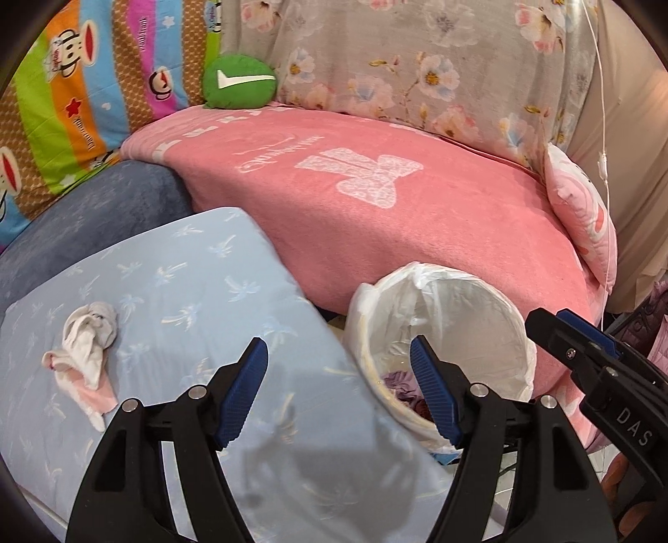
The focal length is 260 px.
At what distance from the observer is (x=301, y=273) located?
0.507m

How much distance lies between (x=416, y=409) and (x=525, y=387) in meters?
0.201

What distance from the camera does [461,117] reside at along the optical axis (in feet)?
2.365

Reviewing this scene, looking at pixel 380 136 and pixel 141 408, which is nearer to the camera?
pixel 141 408

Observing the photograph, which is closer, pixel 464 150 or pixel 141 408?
pixel 141 408

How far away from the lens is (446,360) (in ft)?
1.449

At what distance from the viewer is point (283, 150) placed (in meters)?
0.543

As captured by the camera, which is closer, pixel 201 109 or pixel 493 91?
pixel 493 91

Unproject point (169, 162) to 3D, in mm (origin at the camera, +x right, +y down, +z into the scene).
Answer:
(-478, -311, 554)

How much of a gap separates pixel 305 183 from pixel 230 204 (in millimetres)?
194

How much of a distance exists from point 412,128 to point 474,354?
0.831 meters

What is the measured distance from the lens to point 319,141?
2.002ft

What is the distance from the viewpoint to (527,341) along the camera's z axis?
27.2cm

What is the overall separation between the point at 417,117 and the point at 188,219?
85.5 centimetres

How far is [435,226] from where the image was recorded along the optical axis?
0.395 meters

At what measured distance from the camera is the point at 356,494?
0.533ft

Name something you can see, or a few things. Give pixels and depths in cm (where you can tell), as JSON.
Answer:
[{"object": "pink blanket", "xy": [397, 217], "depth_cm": 39.2}, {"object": "white bin", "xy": [459, 284], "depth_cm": 36.4}, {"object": "pink pillow", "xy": [585, 217]}, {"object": "light blue pillow", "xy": [188, 284], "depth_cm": 30.3}, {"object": "white cable", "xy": [603, 167]}, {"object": "green round cushion", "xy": [240, 82], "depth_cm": 84.0}]

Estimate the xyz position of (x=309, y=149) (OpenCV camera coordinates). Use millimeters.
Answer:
(-73, -294, 559)
